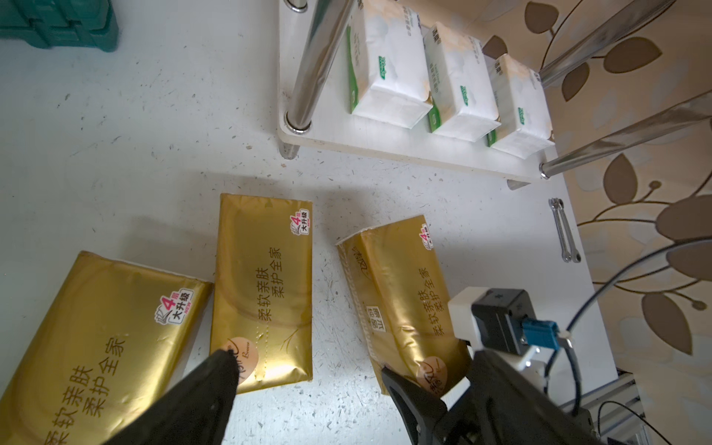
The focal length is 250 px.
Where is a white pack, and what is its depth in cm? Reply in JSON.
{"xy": [389, 85], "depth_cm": 26.6}
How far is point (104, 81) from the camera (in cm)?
26.1
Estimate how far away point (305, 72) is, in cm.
20.8
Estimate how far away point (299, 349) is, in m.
0.212
